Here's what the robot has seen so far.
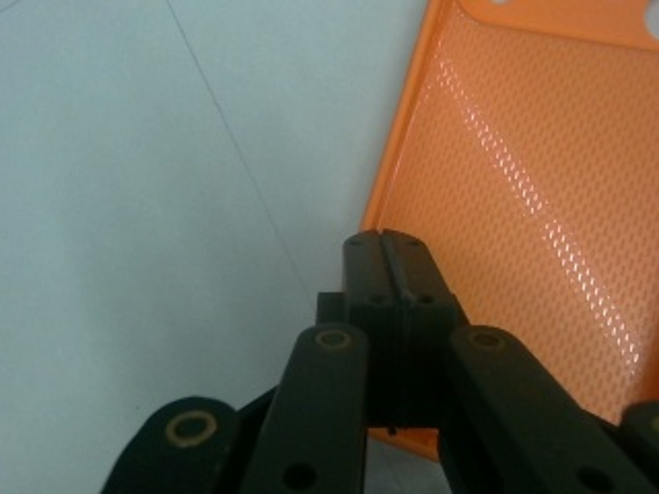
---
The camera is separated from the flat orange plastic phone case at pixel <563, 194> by 4.3 inches.
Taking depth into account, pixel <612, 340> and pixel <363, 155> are 3.0 inches apart.
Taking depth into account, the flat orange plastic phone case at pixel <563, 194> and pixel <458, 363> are 2.6 inches apart.
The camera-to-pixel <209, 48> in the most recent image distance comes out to 5.4 inches.
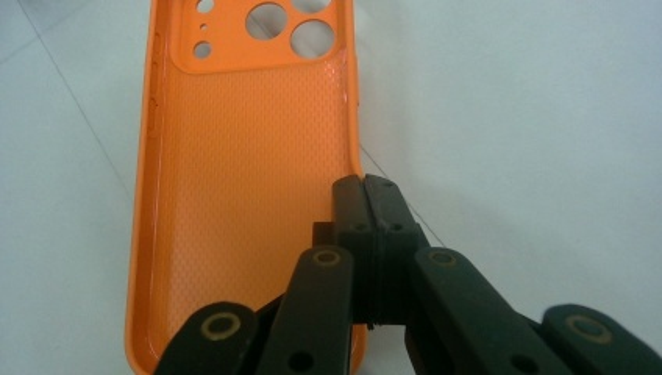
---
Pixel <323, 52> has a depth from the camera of 5.7 inches.
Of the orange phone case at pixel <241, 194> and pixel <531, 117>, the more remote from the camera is pixel <531, 117>.
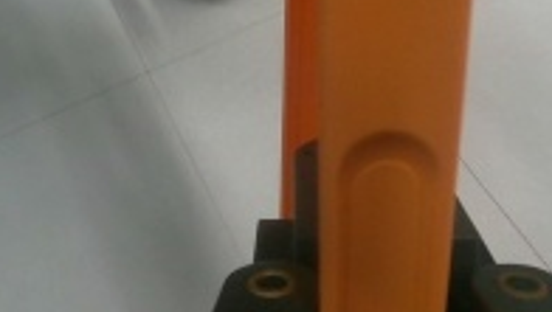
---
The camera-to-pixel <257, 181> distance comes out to 9.5 inches.
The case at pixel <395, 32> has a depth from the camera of 2.2 inches.
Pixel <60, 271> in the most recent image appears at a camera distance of 9.2 inches.
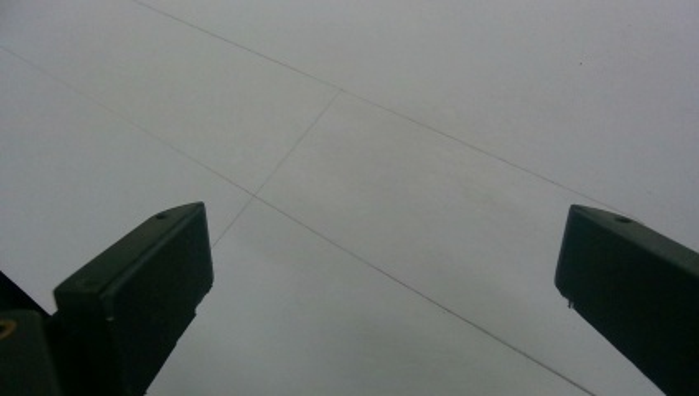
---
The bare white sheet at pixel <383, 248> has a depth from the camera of 7.5 inches.
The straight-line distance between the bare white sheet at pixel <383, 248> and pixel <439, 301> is 1.5 inches.
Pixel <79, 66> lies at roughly 10.5 inches from the camera.
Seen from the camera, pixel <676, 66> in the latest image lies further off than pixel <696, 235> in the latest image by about 1.9 inches.
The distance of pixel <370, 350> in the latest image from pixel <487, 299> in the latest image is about 2.5 inches.
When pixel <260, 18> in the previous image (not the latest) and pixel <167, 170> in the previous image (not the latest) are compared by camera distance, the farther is pixel <260, 18> in the previous image (not the latest).
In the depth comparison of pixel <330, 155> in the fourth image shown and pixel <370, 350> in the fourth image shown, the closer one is pixel <370, 350> in the fourth image shown.
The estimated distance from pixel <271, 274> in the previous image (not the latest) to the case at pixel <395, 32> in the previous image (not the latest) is 1.4 inches.
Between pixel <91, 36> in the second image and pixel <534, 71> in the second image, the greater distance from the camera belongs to pixel <91, 36> in the second image.
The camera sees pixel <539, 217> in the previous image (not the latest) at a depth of 8.6 inches.
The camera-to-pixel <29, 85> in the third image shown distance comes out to 11.2 inches.
